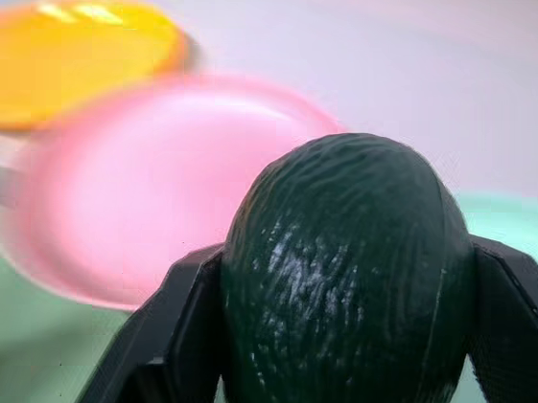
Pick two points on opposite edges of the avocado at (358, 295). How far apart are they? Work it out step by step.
Real size ≈ 4.9 cm
Opposite edges: (222, 295), (473, 295)
Size in pixels = 473 - 222 = 251 px
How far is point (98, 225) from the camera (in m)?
0.216
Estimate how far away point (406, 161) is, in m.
0.081
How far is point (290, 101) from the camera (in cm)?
26.8
